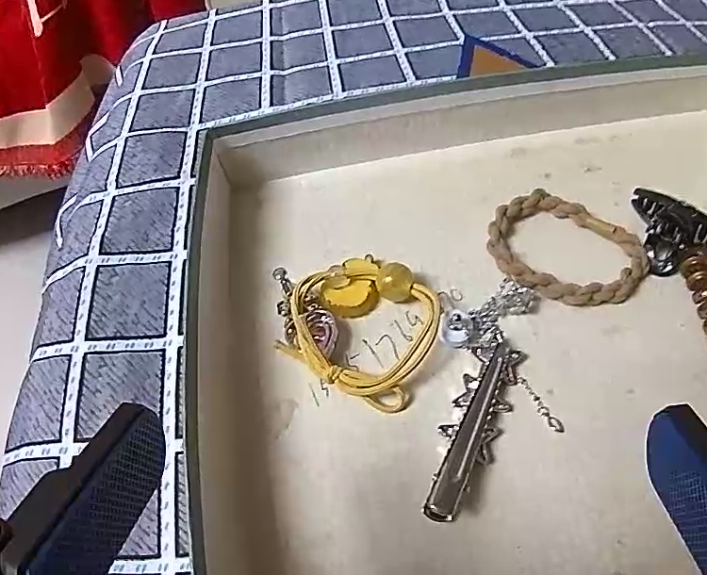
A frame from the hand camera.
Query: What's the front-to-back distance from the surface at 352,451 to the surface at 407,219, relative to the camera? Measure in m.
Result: 0.054 metres
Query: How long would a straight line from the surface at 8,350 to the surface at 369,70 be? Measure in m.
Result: 0.930 metres
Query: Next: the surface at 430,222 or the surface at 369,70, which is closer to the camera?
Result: The surface at 430,222
